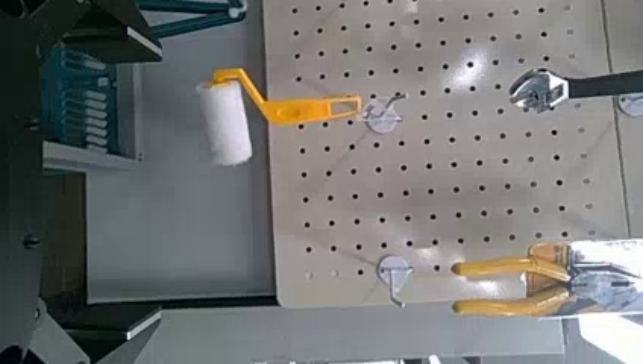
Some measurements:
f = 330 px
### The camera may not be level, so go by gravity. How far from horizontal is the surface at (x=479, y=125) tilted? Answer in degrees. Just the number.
0

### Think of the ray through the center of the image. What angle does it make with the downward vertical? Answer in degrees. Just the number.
5

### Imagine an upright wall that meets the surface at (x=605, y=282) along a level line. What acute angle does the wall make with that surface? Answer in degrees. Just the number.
87

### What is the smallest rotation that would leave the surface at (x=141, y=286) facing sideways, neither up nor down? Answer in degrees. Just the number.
90

